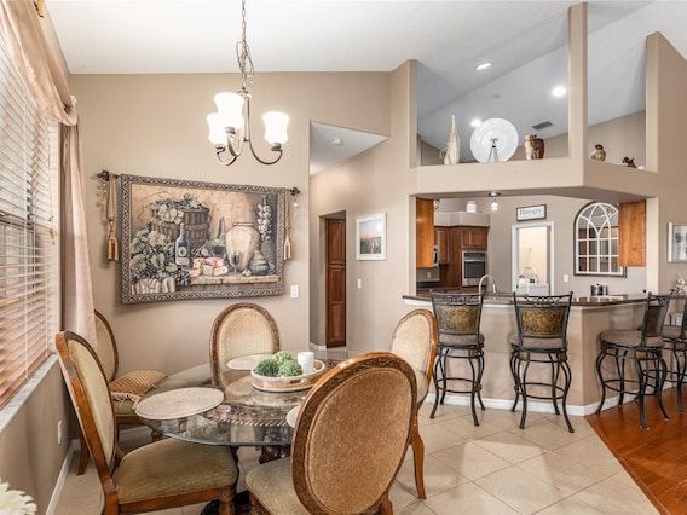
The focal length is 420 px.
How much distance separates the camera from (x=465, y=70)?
179 inches

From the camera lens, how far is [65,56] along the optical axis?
2928mm

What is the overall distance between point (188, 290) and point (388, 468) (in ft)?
7.94

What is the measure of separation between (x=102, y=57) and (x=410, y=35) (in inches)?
95.2

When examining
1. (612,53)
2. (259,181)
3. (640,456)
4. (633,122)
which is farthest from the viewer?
(633,122)

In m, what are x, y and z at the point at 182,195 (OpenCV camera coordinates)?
(-1.29, -0.50, 3.39)

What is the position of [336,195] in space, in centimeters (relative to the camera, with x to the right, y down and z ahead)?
(-9, -86, 575)

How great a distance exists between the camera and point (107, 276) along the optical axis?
3183 millimetres

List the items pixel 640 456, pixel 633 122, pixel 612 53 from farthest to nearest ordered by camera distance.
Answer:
1. pixel 633 122
2. pixel 612 53
3. pixel 640 456

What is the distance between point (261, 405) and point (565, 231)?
6.03 meters

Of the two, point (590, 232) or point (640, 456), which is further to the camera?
point (590, 232)

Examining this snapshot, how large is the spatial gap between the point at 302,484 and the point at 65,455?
222 centimetres

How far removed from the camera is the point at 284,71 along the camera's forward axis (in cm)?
383

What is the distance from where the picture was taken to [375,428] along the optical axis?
4.73 feet

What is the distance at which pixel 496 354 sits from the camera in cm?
388

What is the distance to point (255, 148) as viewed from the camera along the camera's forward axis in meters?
3.72

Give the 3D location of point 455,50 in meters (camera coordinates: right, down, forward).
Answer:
(1.10, -2.03, 4.03)

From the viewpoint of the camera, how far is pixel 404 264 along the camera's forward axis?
430 centimetres

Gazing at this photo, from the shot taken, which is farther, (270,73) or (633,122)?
(633,122)

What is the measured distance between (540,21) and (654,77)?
1652 mm

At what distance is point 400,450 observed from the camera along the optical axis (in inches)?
61.2

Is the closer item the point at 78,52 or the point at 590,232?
the point at 78,52

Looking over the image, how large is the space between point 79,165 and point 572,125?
3.91 m
